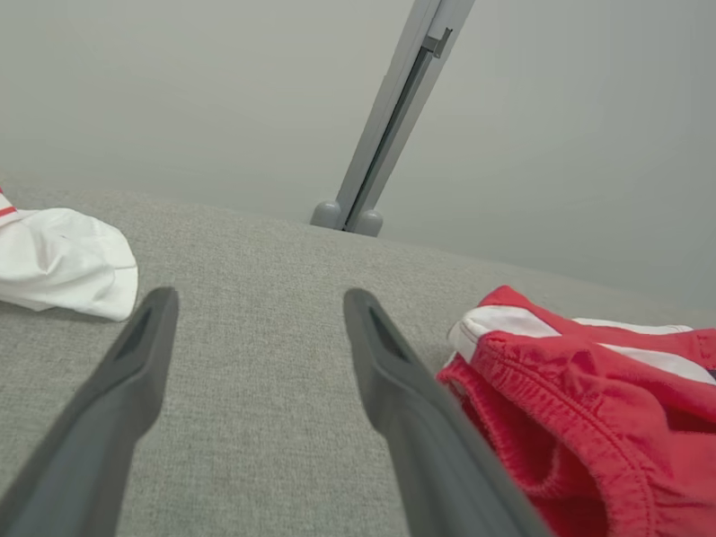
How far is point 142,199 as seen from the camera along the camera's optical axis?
0.316 m

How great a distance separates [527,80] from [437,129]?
0.125 m

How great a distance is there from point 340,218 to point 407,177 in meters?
0.117

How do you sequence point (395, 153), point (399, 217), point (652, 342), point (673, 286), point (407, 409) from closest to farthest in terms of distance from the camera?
point (407, 409)
point (652, 342)
point (395, 153)
point (399, 217)
point (673, 286)

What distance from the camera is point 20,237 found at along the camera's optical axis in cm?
18.6

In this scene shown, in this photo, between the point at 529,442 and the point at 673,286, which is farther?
the point at 673,286

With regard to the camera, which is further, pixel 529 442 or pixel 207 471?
pixel 529 442

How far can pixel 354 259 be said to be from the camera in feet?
1.123

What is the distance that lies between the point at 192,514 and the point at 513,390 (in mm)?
140

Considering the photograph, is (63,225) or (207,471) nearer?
(207,471)

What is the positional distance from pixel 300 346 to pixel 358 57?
1.464 ft

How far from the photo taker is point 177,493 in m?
0.156

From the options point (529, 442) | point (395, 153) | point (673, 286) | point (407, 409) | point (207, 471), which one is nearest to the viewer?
point (407, 409)

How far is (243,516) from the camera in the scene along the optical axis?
0.159 meters

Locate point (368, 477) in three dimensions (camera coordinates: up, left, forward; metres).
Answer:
(-0.090, -0.004, 0.192)

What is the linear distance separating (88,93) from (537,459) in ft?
1.996

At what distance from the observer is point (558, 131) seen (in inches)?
26.54

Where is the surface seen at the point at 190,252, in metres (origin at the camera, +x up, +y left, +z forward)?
(0.010, 0.109, 0.275)

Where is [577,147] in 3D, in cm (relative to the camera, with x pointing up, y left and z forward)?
(17.4, -31.0, 69.6)

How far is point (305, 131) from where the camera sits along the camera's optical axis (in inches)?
23.82

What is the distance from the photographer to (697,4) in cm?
59.6

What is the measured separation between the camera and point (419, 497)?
0.069 metres

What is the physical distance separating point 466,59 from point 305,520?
0.579 meters
